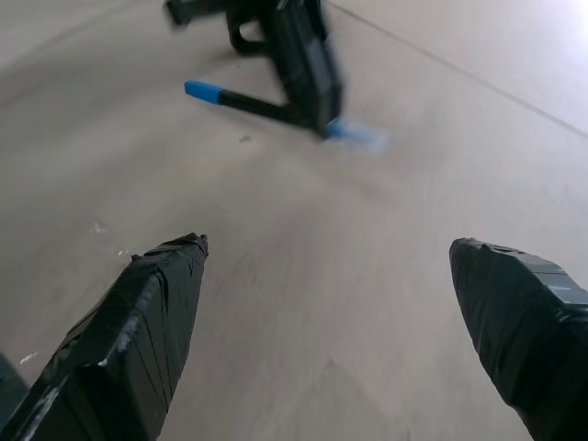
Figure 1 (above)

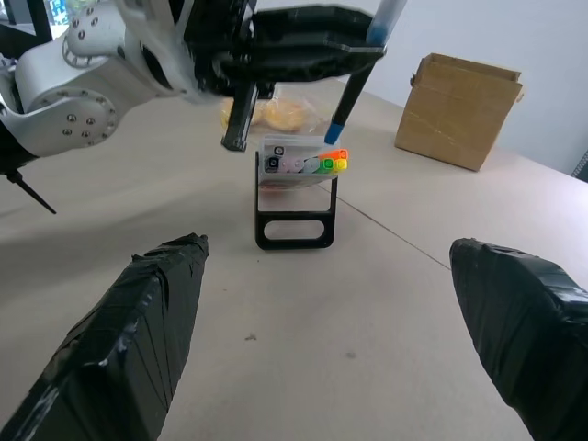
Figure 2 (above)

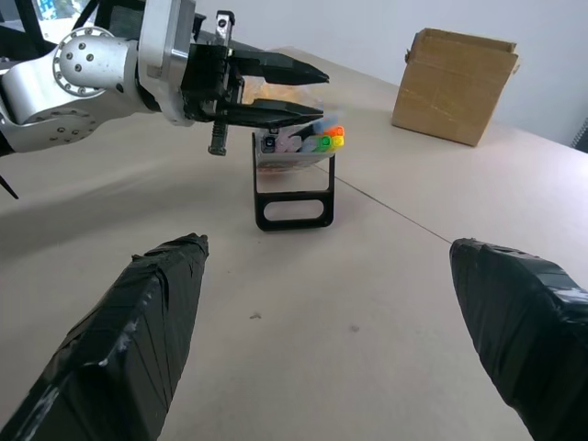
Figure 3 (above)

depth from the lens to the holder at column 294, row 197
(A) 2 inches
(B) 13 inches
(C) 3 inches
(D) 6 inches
B
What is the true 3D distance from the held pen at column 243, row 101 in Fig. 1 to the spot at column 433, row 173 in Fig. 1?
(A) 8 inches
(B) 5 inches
B
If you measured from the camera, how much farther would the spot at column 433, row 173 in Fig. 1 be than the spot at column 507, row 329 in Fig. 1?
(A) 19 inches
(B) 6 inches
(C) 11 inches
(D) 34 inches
B
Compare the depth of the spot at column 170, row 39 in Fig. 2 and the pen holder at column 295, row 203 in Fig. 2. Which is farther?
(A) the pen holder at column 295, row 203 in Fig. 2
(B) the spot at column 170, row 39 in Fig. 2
A
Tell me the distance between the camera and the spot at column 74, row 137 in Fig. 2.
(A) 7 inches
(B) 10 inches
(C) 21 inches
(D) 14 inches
B
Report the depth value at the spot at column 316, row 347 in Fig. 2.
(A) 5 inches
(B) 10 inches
B
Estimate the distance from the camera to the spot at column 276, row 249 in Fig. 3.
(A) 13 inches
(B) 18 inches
A
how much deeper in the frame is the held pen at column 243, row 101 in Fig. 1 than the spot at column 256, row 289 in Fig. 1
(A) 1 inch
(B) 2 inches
B
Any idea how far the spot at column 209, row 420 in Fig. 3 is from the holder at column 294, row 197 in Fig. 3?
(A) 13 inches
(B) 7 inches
B
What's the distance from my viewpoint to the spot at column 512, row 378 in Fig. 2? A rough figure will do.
3 inches
